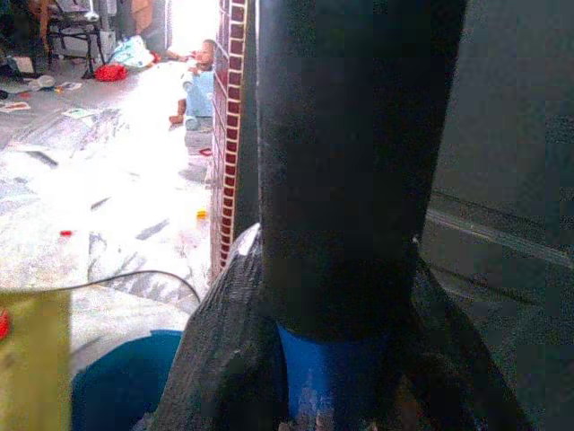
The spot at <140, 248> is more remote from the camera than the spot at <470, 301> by 73.1 centimetres.
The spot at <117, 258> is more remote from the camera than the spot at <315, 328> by 116.4 centimetres.
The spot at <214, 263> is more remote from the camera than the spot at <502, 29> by 42.8 centimetres.
